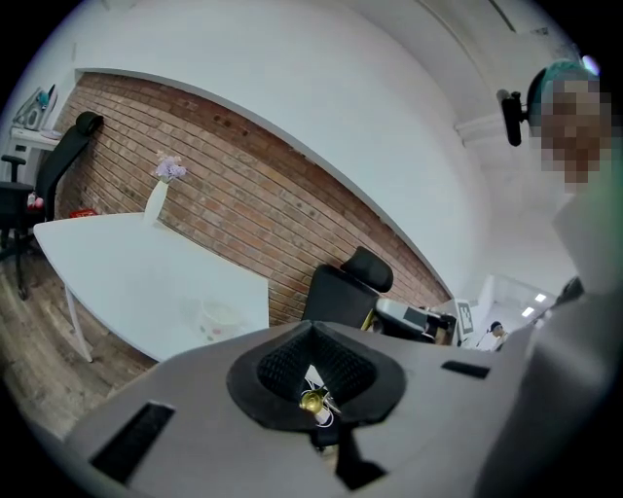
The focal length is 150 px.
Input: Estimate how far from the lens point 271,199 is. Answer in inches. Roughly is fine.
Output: about 29 in
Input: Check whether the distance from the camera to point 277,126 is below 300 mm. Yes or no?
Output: no
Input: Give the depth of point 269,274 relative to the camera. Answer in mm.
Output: about 828 mm
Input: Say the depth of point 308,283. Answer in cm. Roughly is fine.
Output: about 91 cm
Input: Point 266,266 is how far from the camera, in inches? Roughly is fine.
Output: about 32 in
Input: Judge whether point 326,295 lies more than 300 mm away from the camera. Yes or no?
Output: yes
